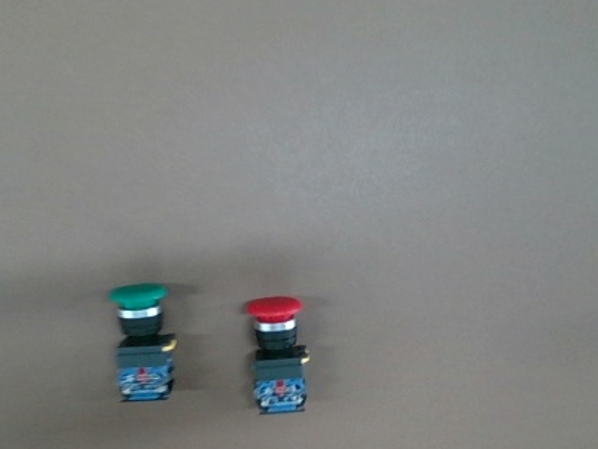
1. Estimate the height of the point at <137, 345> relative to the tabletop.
Its height is 2.3 cm.
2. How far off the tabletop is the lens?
It's 41.2 cm up.
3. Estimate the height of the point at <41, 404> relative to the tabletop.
Its height is 0.0 cm.
